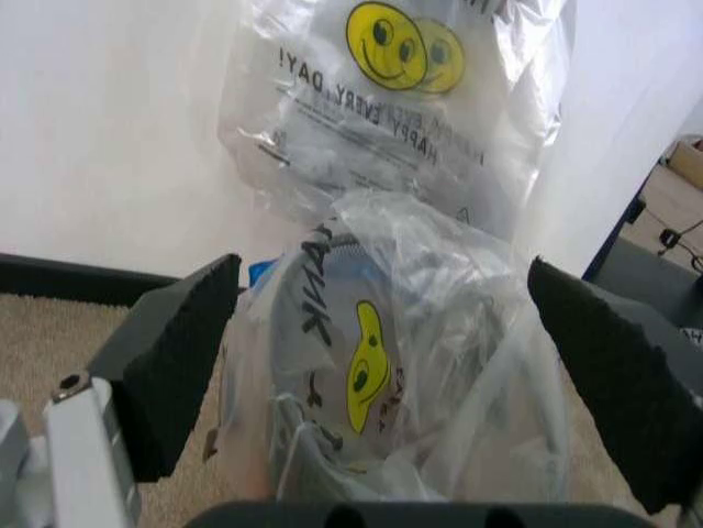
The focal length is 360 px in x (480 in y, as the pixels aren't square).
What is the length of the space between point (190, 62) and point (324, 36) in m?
0.159

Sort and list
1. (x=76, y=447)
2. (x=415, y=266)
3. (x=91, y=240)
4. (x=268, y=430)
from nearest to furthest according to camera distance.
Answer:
(x=76, y=447)
(x=268, y=430)
(x=415, y=266)
(x=91, y=240)

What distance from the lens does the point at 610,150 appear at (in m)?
0.587

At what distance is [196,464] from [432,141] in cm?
41.6

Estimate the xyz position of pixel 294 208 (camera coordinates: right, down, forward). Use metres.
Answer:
(-0.068, -0.053, 0.435)

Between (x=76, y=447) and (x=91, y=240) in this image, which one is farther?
(x=91, y=240)

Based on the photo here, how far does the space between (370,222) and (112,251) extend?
0.382 m

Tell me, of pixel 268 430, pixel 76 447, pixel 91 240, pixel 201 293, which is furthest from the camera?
pixel 91 240

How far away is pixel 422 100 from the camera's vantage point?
1.425 ft

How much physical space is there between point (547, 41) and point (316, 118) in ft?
0.788

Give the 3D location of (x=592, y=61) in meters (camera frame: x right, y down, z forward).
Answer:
(0.342, -0.218, 0.503)

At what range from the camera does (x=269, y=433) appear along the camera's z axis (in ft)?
0.715

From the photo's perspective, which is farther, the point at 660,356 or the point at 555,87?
the point at 555,87

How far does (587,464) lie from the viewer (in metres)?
0.649

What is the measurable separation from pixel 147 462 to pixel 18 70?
1.527 ft

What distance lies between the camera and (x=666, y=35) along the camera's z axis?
51.0cm

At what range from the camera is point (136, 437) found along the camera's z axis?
75 millimetres

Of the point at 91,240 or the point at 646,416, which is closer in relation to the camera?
the point at 646,416

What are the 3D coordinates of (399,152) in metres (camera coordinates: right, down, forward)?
(0.061, -0.107, 0.447)

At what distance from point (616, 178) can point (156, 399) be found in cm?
75.6

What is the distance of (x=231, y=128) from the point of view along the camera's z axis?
0.395m

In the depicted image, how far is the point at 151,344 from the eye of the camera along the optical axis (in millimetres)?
77

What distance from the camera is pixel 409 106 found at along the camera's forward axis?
432mm
